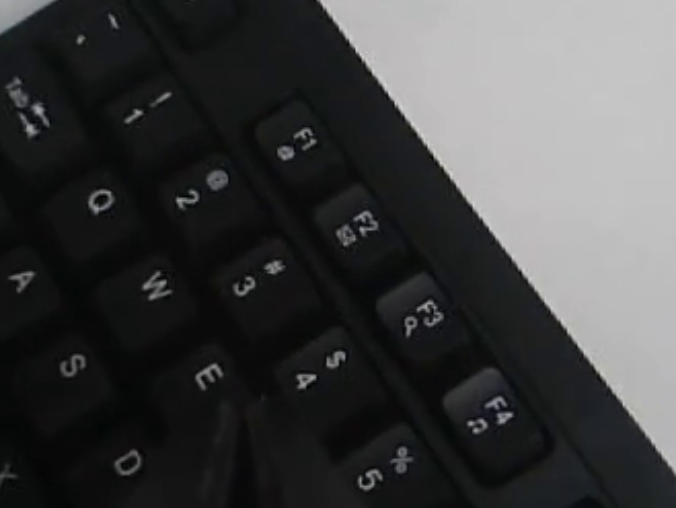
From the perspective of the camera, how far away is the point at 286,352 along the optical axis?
0.560 ft

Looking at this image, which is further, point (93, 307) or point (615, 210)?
point (615, 210)

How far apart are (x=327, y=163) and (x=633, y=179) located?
61 mm

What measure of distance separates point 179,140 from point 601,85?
8.4cm

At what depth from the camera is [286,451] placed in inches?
3.98

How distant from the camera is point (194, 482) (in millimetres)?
93

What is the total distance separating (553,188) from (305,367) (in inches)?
2.47

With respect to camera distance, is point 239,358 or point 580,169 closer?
point 239,358

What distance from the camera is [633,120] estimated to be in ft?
0.668

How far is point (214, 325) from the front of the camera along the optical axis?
0.563 feet

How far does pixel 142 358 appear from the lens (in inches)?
6.69

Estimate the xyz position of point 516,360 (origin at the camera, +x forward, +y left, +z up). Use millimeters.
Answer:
(173, -29, -18)

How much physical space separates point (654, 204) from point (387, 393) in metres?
0.067

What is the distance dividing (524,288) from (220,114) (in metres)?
0.062

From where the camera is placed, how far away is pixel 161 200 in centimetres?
17.7

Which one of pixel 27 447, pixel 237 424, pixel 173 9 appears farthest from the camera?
pixel 173 9

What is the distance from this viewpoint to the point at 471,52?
206 mm

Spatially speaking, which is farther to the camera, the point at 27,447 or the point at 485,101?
the point at 485,101

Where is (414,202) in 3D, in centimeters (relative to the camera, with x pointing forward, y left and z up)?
(18.0, -1.3, 0.9)

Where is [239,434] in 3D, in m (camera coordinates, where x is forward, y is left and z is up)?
(0.104, 0.010, -0.019)

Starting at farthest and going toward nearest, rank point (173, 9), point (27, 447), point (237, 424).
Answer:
point (173, 9) → point (27, 447) → point (237, 424)

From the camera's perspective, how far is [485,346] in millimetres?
173

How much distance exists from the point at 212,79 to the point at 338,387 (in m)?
0.061
